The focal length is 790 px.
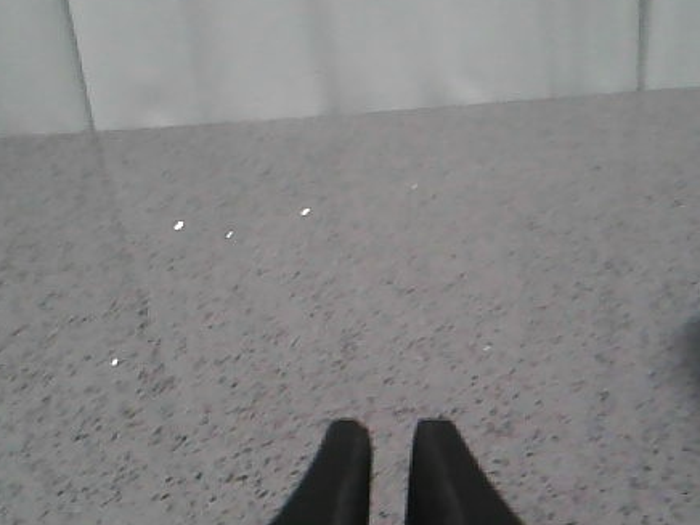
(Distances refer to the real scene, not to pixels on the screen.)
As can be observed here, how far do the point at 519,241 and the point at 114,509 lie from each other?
9.45 inches

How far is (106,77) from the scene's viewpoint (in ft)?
1.98

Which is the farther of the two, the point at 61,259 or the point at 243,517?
the point at 61,259

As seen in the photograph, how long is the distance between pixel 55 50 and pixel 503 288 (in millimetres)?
400

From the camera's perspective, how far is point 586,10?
1.989ft

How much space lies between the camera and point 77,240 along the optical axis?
17.74 inches

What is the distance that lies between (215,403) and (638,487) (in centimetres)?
15.7

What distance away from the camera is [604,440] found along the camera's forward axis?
10.76 inches

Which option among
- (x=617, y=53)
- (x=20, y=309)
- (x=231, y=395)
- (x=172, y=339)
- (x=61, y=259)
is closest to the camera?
(x=231, y=395)

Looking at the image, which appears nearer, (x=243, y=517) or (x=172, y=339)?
(x=243, y=517)

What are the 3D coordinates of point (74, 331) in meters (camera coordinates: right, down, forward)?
(-0.124, 0.031, 0.366)

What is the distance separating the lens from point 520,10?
0.60 meters

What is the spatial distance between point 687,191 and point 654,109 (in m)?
0.15

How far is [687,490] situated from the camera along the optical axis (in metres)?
0.25

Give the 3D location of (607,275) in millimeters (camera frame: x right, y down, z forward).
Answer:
(123, 6, 373)

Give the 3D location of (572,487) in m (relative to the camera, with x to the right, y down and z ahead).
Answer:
(0.072, 0.073, 0.256)

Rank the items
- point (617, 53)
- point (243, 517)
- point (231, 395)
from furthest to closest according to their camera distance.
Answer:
point (617, 53) → point (231, 395) → point (243, 517)

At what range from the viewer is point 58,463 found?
28.8 cm

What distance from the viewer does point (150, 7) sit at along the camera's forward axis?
57.5cm

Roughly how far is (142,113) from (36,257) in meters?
0.21

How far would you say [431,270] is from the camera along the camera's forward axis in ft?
1.29

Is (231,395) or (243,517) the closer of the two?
(243,517)

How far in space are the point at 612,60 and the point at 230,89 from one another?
303 millimetres
